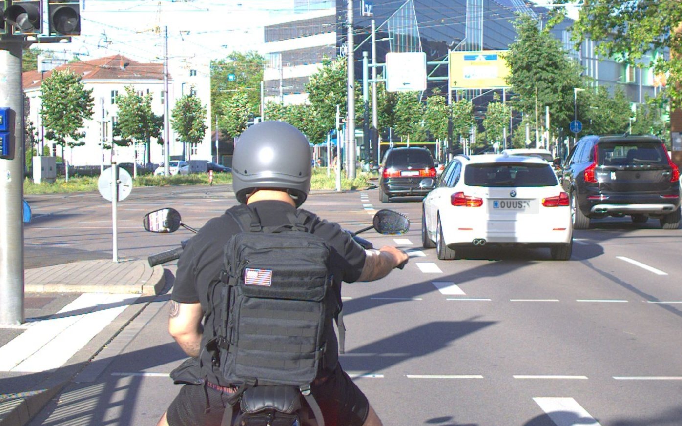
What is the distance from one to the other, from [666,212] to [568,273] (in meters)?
9.30

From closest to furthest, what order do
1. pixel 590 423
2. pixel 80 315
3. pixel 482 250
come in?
pixel 590 423
pixel 80 315
pixel 482 250

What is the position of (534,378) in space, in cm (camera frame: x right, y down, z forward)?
(131, 111, 1131)

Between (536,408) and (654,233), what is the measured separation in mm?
20088

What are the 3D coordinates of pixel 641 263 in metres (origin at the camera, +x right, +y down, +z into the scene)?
(4.03, 0.68, 22.47)

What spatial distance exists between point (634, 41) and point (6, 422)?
62.8 m

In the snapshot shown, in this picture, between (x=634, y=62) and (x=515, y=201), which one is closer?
(x=515, y=201)

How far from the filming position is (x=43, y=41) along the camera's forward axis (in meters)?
13.7

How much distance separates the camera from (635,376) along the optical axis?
11538 millimetres

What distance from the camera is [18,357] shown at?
12.0 metres

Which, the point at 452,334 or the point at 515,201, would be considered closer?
the point at 452,334

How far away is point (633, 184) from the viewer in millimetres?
29665

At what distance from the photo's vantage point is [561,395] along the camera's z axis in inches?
418

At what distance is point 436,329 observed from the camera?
47.3ft

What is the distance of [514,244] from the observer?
2165 cm

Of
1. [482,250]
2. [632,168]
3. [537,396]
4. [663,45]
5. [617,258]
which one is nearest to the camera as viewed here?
[537,396]

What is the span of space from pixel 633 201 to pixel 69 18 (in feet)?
58.3

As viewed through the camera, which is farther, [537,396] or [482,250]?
[482,250]

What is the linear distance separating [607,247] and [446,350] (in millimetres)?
13442

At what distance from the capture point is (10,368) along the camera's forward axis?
37.3ft

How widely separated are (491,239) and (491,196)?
1.81 feet

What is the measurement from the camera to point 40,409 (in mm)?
9291

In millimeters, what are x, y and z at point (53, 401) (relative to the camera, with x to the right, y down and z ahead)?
(-1674, 1093, 9762)
